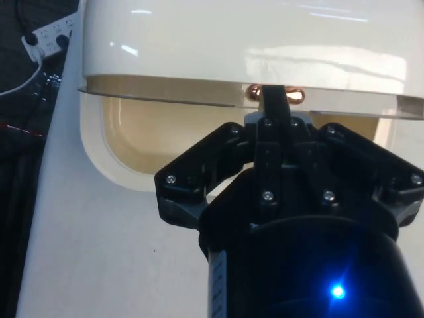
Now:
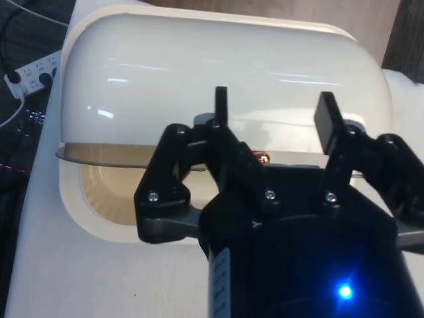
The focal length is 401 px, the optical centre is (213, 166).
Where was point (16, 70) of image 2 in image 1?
[33, 32]
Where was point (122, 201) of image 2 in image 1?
[141, 155]
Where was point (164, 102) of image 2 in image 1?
[190, 35]
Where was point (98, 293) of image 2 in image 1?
[116, 246]
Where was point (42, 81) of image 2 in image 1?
[59, 44]
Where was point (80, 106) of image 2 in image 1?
[103, 38]
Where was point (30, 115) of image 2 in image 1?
[48, 79]
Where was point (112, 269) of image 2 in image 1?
[130, 223]
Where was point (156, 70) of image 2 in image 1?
[182, 1]
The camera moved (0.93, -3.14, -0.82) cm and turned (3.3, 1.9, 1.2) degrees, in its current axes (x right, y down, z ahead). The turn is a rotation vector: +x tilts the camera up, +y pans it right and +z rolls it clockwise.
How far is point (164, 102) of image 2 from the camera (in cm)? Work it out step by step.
In image 1: (190, 35)
Lens distortion: small
Without the rotation = (190, 35) rotated by (-3.3, -1.9, -1.2) degrees = (175, 60)
Shift in y = 60 - 102 = -42 px
Pixels from centre = 60 - 166 = -106 px
Depth = (focal length * move down - pixels from centre * move ahead) / shift = (401 * (-3.14) - (-106) * (-0.82)) / (-42) = (-1259.14 - 86.92) / (-42) = -1346.06 / (-42) = 32.0 cm
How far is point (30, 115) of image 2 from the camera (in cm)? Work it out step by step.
In image 1: (48, 79)
Lens distortion: small
Without the rotation = (48, 79) rotated by (-3.3, -1.9, -1.2) degrees = (33, 105)
Shift in y = 105 - 115 = -10 px
Pixels from centre = 105 - 166 = -61 px
Depth = (focal length * move down - pixels from centre * move ahead) / shift = (401 * (-3.14) - (-61) * (-0.82)) / (-10) = (-1259.14 - 50.02) / (-10) = -1309.16 / (-10) = 130.9 cm
